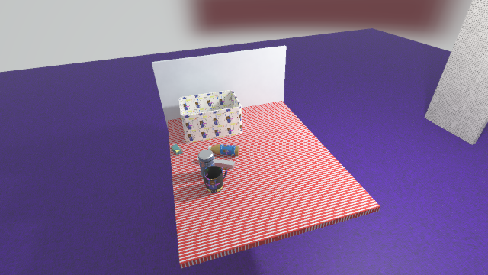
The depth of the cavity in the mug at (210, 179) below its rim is 3.3in.
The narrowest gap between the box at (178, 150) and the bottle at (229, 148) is 5.4in.
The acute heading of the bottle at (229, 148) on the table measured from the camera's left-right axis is 9°.
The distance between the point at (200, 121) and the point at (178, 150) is 7.5in.
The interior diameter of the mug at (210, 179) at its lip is 3.1in.
